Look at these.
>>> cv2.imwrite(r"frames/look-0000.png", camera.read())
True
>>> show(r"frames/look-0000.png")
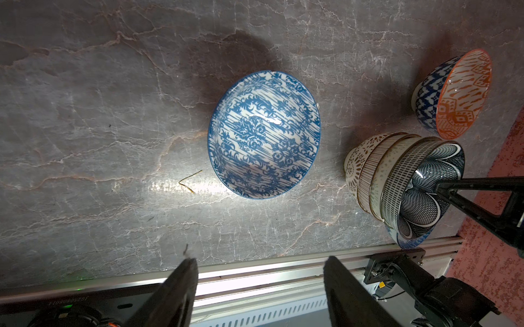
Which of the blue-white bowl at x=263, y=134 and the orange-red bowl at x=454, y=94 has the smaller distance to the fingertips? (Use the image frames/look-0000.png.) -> blue-white bowl
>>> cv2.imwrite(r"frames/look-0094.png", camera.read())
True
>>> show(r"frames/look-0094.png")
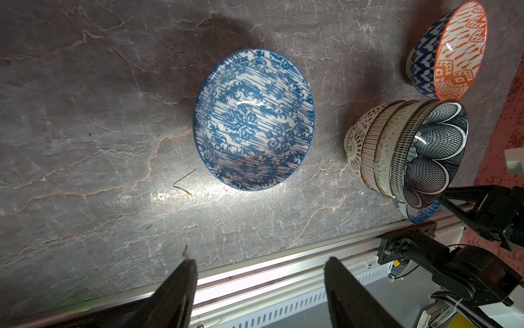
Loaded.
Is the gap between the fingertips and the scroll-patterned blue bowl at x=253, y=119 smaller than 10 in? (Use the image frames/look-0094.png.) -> yep
